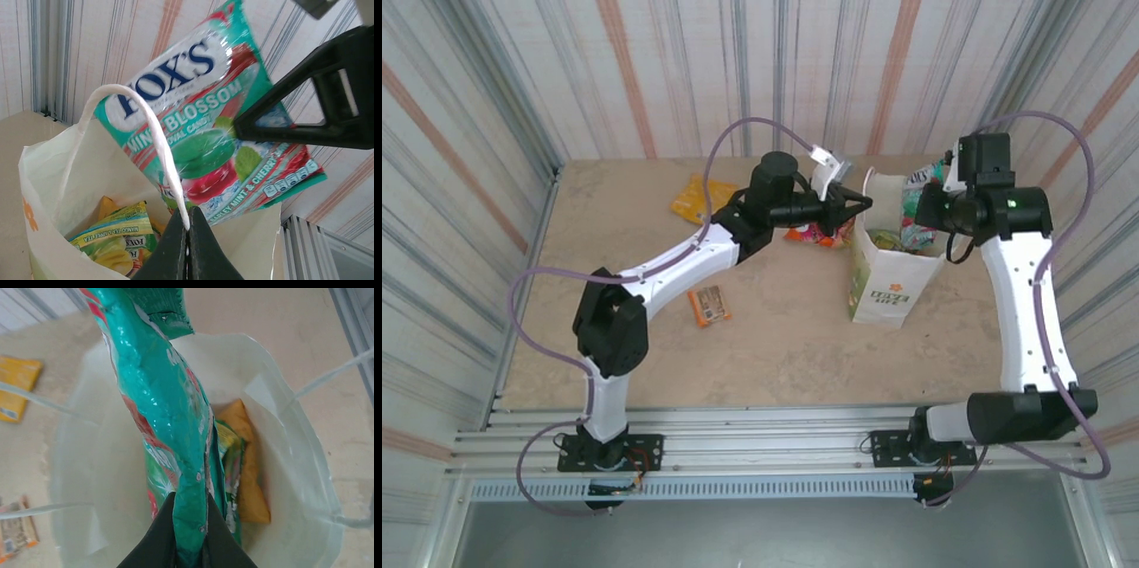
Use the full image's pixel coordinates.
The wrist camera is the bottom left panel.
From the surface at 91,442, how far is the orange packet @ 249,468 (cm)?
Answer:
18 centimetres.
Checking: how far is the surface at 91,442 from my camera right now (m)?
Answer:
0.21 metres.
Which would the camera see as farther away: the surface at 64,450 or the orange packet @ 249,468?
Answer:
The orange packet @ 249,468.
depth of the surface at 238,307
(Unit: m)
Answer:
0.46 metres.
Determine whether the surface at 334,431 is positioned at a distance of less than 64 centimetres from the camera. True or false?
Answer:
True.
